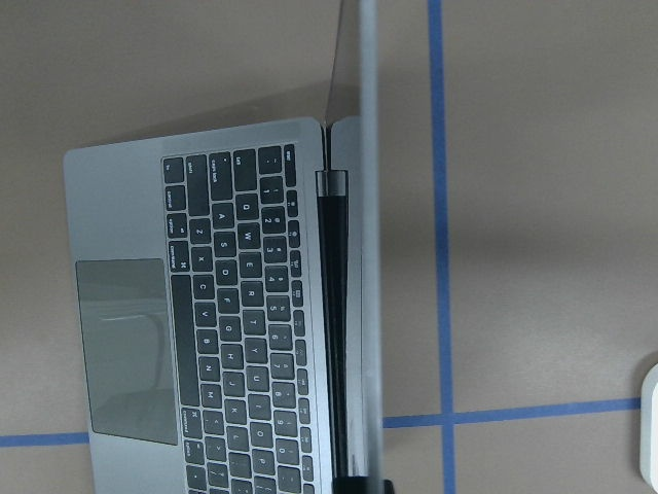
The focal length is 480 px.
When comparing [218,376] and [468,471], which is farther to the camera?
[468,471]

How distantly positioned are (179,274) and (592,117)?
1.071 feet

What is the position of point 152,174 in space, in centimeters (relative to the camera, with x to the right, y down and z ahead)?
(-12.9, -5.5, 34.9)

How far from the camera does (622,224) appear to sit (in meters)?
0.37

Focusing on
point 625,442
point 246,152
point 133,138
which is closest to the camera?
point 246,152

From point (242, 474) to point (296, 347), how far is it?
4.24 inches

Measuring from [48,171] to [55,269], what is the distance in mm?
77

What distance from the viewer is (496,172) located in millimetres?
361

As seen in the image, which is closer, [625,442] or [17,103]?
[17,103]

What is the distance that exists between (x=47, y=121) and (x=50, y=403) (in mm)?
229

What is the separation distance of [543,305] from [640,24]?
0.714 ft

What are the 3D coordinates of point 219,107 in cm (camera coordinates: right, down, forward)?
(-8.2, -10.7, 35.9)

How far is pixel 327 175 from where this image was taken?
237 mm

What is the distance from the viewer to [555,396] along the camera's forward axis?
15.21 inches

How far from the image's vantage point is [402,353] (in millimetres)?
379

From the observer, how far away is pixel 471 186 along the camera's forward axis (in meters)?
0.36

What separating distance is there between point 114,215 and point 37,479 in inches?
9.59

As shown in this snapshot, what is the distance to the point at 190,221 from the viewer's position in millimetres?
340

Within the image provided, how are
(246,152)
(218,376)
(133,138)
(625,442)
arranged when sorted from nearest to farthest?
(246,152) → (218,376) → (133,138) → (625,442)

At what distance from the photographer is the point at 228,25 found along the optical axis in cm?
35.1

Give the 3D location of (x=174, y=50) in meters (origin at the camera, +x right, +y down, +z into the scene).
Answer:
(-0.115, -0.147, 0.355)

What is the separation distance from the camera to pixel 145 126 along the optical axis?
36.3cm

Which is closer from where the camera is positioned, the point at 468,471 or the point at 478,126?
the point at 478,126
